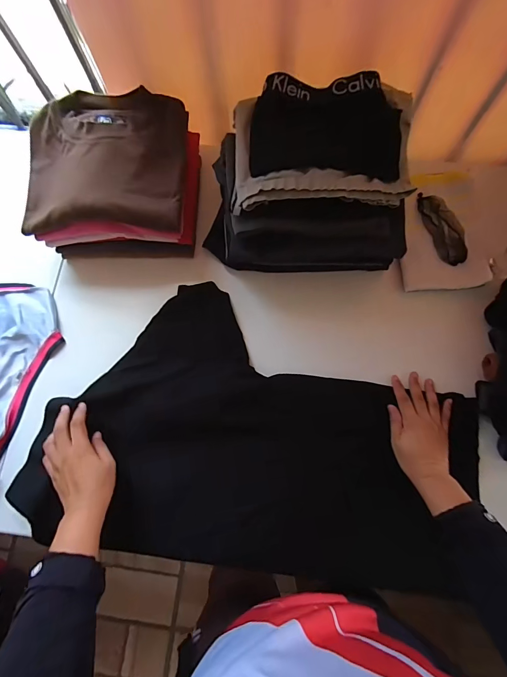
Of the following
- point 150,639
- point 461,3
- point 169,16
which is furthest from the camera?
point 150,639

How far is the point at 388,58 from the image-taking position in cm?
49.9

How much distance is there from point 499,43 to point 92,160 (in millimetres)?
628

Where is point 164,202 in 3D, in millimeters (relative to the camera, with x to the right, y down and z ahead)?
(-143, -218, 538)

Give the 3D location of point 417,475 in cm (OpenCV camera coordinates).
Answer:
(23.1, 19.3, 47.3)

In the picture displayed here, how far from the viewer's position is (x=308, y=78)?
54.3cm

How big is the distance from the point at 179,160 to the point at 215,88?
0.482 ft

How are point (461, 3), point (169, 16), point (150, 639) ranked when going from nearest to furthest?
point (461, 3) < point (169, 16) < point (150, 639)

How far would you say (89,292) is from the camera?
62.4cm

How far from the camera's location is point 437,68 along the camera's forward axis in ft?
1.695

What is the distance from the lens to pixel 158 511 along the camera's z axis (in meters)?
0.540

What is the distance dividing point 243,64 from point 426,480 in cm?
69.9

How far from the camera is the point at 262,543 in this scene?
55.5 cm

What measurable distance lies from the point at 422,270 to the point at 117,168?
21.21 inches

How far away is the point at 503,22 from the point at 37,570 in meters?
0.887

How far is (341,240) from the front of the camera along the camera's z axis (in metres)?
0.544

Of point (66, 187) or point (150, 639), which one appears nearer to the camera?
point (66, 187)

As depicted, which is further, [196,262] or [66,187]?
[196,262]

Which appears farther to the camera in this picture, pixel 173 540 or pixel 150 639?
pixel 150 639

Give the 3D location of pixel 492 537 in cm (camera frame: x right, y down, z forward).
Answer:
(26.5, 22.0, 37.1)

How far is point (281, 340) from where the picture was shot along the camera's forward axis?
62.0 cm

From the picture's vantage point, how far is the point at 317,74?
534 millimetres

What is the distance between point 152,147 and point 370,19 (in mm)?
363
